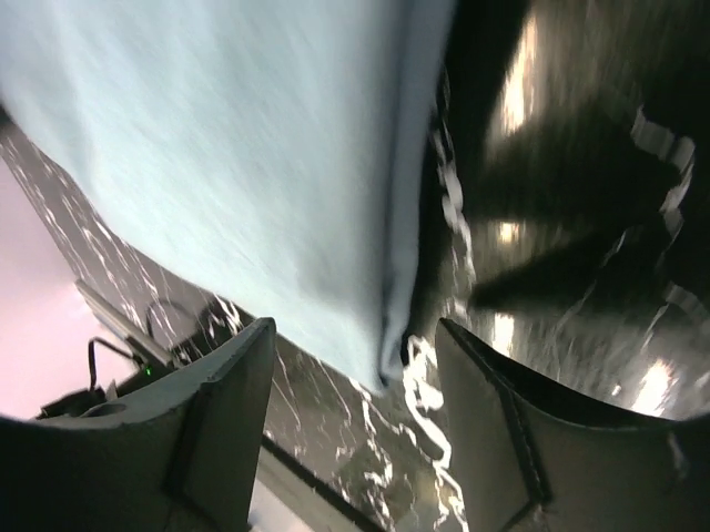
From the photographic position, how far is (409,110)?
0.373 feet

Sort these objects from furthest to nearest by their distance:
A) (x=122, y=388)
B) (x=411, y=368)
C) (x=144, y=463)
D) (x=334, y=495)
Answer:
(x=122, y=388) → (x=334, y=495) → (x=411, y=368) → (x=144, y=463)

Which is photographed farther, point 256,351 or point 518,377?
point 256,351

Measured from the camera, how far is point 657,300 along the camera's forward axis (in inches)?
4.16

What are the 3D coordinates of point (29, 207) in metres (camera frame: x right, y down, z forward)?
(-0.515, -0.098, 0.670)

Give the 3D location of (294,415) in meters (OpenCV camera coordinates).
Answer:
(-0.051, 0.112, 0.337)

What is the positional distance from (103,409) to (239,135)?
0.293 ft

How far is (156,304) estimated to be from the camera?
1.460 feet

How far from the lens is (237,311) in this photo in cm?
30.0

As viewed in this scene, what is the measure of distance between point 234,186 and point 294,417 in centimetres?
23.9

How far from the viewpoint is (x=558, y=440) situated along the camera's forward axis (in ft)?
0.19

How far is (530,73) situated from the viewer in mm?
98

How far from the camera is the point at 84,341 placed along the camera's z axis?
82.5cm

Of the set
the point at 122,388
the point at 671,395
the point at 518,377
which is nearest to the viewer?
the point at 518,377

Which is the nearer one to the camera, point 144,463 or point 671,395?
point 144,463

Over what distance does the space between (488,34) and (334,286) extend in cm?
8.8

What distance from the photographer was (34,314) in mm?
737

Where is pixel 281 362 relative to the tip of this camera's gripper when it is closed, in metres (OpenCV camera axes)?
(-0.052, 0.044, 0.148)

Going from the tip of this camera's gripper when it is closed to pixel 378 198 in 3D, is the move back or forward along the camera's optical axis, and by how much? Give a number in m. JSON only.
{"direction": "back", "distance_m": 0.030}

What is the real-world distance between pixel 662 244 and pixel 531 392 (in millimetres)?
49

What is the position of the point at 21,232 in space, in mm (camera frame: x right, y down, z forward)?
(-532, -61, 676)

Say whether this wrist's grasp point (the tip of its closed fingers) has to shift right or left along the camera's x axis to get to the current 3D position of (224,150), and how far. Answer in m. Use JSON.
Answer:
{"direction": "left", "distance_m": 0.042}

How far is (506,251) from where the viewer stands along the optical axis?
0.13 m

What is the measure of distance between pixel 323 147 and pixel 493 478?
8.8 centimetres

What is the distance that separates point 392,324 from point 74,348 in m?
0.86

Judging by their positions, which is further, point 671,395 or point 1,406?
point 1,406

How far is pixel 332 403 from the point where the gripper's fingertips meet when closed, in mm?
143
